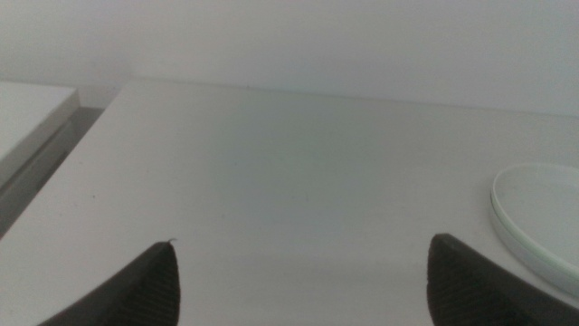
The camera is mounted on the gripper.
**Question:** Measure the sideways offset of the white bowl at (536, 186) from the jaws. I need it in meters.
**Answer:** Right by 0.276 m

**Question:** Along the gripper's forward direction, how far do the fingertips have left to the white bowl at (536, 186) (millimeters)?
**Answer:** 320 mm

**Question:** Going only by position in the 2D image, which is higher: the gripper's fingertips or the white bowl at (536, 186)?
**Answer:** The white bowl at (536, 186)

